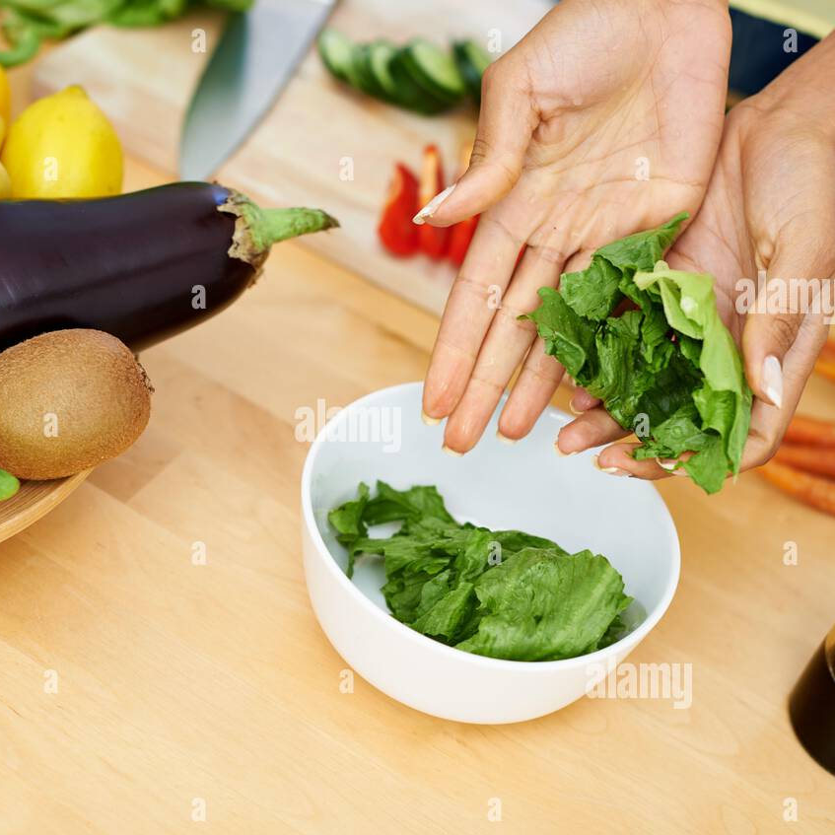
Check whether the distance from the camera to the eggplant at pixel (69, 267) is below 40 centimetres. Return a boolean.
false
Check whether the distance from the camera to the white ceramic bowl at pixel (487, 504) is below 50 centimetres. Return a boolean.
false
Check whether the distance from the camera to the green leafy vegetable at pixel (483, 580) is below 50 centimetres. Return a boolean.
false
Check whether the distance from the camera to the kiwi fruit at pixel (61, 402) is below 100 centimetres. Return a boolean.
true
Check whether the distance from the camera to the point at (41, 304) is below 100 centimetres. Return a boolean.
true
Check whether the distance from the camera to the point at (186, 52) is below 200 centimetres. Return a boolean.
true
